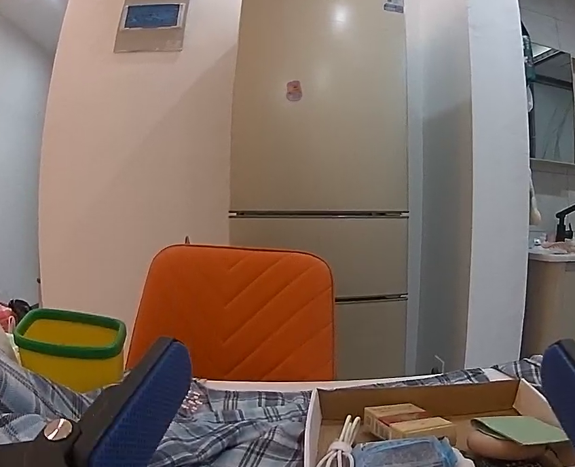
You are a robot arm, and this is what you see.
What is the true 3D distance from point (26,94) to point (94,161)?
2.02 m
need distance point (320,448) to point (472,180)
1.15 m
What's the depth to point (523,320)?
1.31 m
